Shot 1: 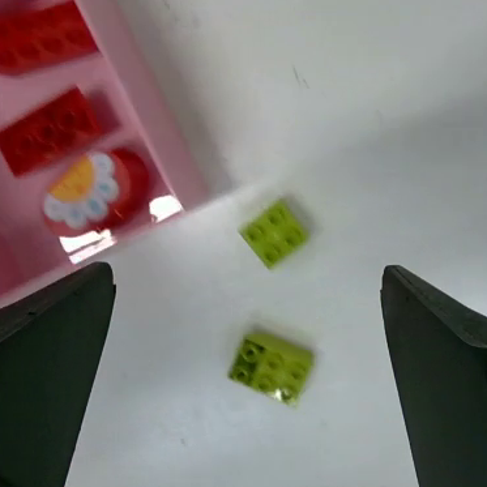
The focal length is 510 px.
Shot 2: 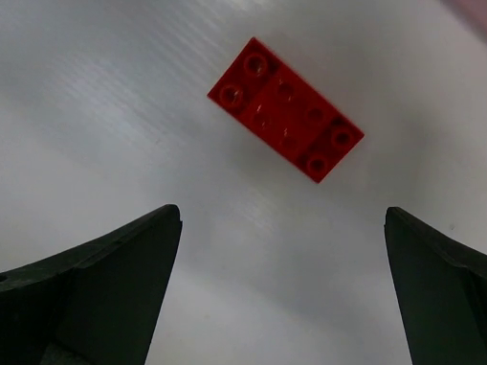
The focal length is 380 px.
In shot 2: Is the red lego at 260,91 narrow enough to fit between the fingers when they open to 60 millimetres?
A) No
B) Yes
B)
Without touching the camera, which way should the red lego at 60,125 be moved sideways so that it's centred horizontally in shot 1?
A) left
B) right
B)
